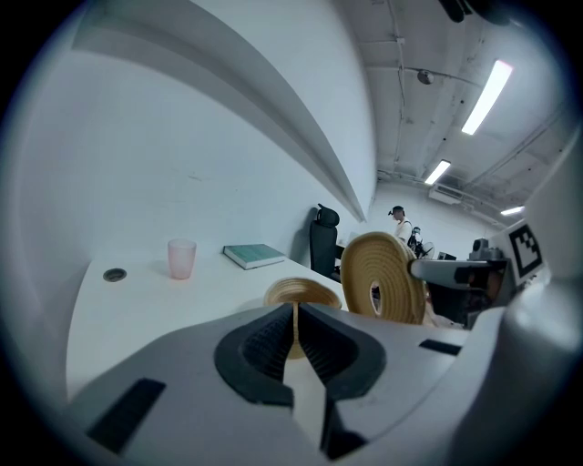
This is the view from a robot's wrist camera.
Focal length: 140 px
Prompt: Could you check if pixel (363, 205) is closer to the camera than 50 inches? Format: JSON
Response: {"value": false}

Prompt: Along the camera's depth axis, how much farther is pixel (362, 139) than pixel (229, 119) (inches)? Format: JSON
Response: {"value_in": 38.5}

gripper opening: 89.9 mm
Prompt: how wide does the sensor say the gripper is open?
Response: the gripper opening reads 89.9 mm.

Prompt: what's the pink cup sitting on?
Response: the white table

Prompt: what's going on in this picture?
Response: a gripper is over a white table with a pink cup, a green book and a round tan woven item, while another gripper on the right is by a second tan woven piece and a person stands in the background.

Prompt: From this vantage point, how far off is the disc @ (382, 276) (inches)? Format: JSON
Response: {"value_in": 7.7}

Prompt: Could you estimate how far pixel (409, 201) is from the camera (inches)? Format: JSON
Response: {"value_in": 149.9}

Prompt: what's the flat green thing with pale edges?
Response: a book

